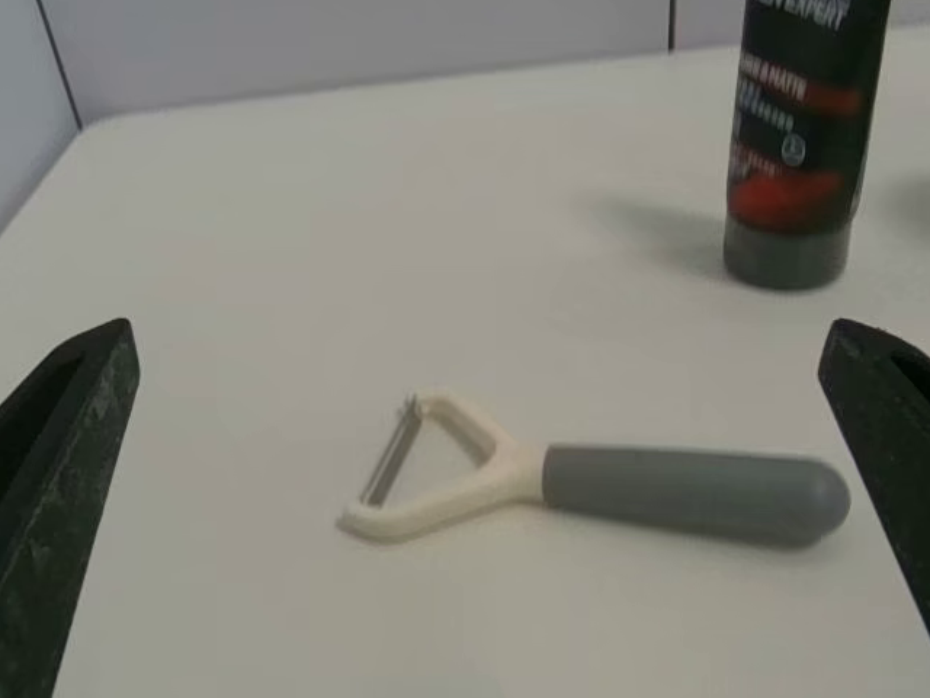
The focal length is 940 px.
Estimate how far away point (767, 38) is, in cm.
33.4
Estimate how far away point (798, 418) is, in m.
0.31
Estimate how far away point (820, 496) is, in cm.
25.2
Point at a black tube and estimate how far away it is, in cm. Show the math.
Location: (808, 102)
Edges: (735, 96), (873, 119)
Apparent size = √((873 − 735)² + (119 − 96)²) = 140 px
Real size ≈ 5.1 cm
Distance from the camera = focal length × real size ÷ apparent size = 940 × 5.1 ÷ 140 = 34.2 cm
